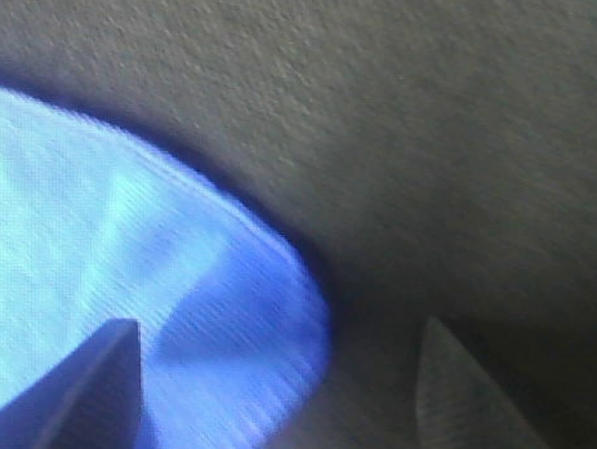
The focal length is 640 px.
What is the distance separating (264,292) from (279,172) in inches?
0.95

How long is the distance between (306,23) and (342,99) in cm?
1.6

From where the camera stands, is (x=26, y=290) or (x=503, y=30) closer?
(x=503, y=30)

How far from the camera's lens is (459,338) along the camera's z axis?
10.8 cm

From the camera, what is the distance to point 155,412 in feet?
0.461

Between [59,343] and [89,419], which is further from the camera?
[59,343]

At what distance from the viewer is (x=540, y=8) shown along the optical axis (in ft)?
0.340

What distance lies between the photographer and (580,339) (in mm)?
112

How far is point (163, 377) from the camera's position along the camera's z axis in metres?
0.139

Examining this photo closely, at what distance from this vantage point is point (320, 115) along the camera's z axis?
0.121m

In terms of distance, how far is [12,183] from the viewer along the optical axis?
0.498 ft

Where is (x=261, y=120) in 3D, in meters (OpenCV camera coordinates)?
(-0.007, -0.020, 0.125)

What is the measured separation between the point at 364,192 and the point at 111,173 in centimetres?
5.7

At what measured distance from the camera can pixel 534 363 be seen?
0.115 metres

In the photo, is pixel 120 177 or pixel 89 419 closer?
pixel 89 419

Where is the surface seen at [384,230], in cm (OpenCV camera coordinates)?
(1.6, 0.1, 12.1)

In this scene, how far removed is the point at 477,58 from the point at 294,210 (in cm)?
4.4

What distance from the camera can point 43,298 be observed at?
15.3 centimetres

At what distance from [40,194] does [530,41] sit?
4.30 inches

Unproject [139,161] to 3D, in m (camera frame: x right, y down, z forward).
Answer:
(-0.034, -0.013, 0.137)

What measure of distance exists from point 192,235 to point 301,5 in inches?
2.01
